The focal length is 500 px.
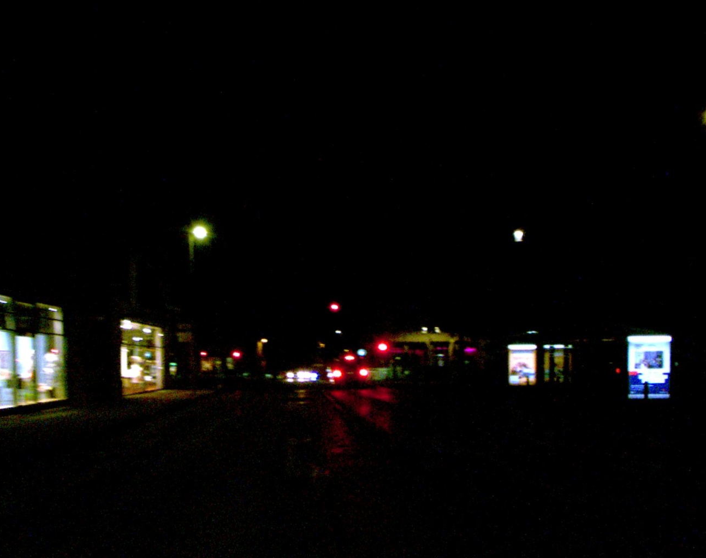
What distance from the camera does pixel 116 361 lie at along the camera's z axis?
65.1 ft

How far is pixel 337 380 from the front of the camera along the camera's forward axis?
29.8m

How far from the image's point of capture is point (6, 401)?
13201mm

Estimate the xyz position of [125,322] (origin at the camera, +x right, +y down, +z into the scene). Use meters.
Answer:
(-10.40, 1.74, 21.26)

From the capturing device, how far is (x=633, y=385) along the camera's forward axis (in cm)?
1667

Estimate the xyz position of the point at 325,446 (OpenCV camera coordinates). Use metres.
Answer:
(-0.55, 3.29, 9.62)

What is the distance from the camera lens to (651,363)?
665 inches

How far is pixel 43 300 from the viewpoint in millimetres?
14548

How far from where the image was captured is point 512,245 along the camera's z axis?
170 feet

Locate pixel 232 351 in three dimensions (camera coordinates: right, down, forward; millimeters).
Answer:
(-14547, 8365, 57881)

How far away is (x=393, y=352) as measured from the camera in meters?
47.0

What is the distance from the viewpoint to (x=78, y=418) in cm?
1298
